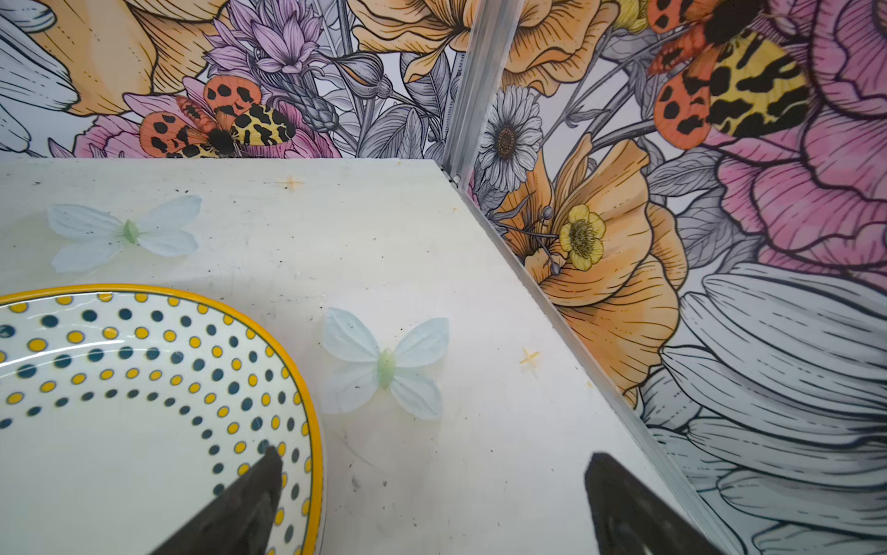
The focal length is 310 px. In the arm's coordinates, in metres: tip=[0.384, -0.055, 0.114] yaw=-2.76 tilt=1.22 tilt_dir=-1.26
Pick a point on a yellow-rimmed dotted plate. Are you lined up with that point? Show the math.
Yellow-rimmed dotted plate: at (152, 391)
Going straight down, the gripper lands at: (397, 528)
Gap right in the picture ≈ -0.140 m
Gap up in the picture ≈ 0.048 m
Picture right, in the arm's axes = (cos(yaw), sin(yaw)) = (cos(-2.76), sin(-2.76)) = (-0.928, -0.372)
Picture up, in the arm's axes = (-sin(yaw), cos(yaw)) = (0.372, -0.928)
Move = gap right * picture right + gap up * picture up = -0.140 * (-0.928, -0.372) + 0.048 * (0.372, -0.928) = (0.148, 0.008) m
Target = tip + move = (0.384, -0.055) + (0.148, 0.008) = (0.532, -0.047) m
Length of the move = sqrt(0.148^2 + 0.008^2) = 0.148 m
Lined up (within 0.02 m)? 0.148 >= 0.02, so no
